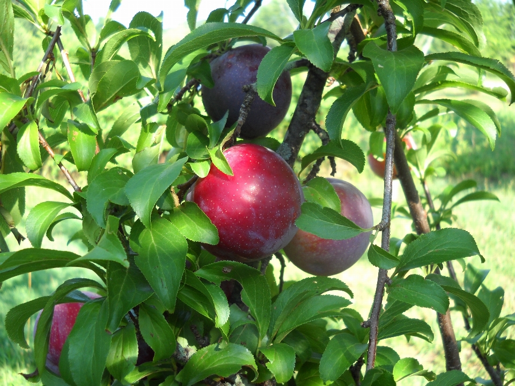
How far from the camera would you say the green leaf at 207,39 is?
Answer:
31.5 centimetres
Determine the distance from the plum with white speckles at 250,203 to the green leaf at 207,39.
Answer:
7.6 centimetres
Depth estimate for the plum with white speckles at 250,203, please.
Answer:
31.9 centimetres
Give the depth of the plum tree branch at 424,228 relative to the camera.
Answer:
46.2 centimetres
